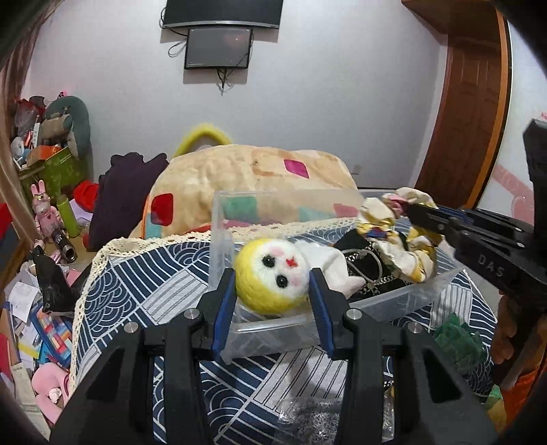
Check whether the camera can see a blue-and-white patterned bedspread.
yes
